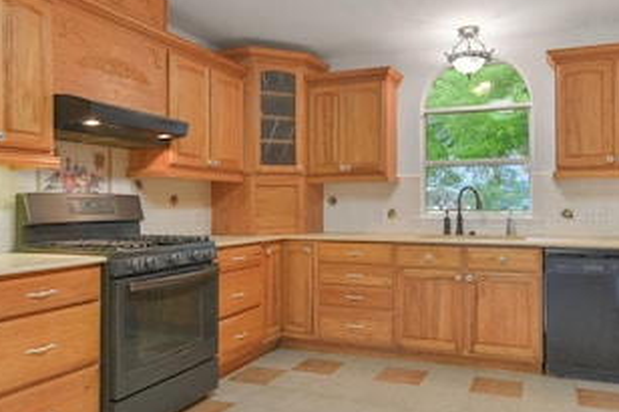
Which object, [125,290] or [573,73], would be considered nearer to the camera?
[125,290]

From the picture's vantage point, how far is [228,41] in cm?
422

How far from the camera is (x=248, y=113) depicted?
4.10m

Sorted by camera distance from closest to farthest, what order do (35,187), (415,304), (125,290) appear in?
1. (125,290)
2. (35,187)
3. (415,304)

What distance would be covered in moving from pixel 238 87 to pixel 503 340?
275 cm

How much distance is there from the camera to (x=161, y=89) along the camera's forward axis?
133 inches

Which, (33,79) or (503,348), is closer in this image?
(33,79)

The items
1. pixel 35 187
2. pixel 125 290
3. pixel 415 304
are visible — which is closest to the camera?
pixel 125 290

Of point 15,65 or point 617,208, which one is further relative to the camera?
point 617,208

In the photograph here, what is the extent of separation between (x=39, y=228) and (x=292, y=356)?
6.17 ft

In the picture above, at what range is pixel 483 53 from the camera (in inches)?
140

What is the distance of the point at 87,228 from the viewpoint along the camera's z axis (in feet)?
10.1

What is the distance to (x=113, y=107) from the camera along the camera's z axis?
8.95 feet

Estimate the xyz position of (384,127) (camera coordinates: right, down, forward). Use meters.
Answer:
(0.65, -0.65, 4.02)

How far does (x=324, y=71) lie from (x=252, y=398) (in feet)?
8.94

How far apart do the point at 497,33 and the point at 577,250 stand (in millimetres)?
1790

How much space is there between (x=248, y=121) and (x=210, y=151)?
504 mm

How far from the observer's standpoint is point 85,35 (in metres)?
2.86

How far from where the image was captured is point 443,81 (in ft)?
13.7

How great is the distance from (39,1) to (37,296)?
1447mm

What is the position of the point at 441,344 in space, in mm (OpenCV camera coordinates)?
(940, 962, 3375)

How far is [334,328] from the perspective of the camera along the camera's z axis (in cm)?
373

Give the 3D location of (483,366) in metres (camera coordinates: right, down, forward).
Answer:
(1.22, 1.10, 3.30)
